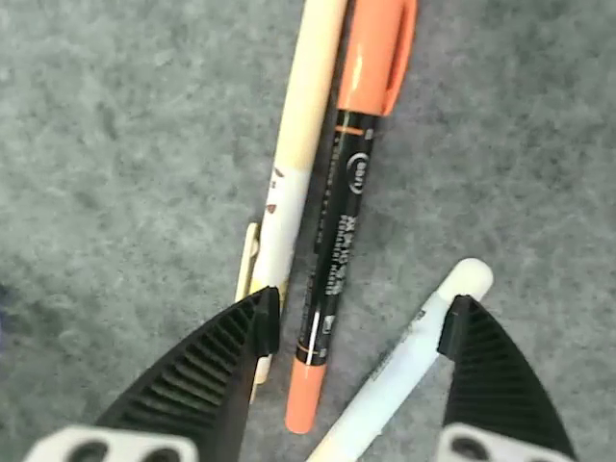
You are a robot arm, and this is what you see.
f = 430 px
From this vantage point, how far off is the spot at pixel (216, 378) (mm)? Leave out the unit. 92
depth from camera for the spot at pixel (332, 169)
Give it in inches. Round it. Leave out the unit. 5
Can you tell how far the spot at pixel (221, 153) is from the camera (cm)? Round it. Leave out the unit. 13
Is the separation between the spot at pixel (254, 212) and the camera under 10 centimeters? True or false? false
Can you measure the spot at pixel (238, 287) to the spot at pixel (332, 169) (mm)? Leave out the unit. 49
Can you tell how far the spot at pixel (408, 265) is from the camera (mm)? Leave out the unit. 132
